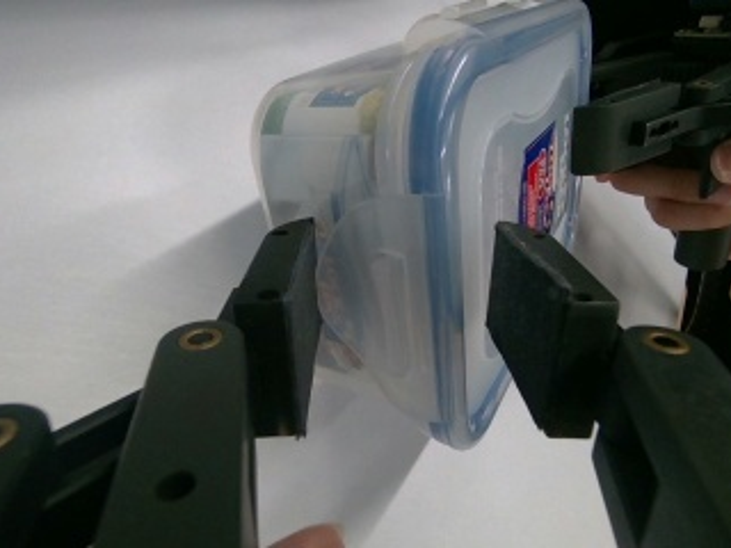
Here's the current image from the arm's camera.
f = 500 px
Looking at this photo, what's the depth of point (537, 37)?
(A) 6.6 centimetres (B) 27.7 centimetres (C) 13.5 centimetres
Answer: C
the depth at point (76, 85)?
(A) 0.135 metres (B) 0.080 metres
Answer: A
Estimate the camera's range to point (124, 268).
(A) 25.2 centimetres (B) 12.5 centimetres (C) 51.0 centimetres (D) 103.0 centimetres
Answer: B
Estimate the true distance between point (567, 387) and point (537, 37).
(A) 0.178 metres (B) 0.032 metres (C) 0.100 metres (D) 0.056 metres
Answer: C
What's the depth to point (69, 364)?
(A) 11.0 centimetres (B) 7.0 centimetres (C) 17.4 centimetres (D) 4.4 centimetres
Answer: A
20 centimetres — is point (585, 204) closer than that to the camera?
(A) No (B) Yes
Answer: A
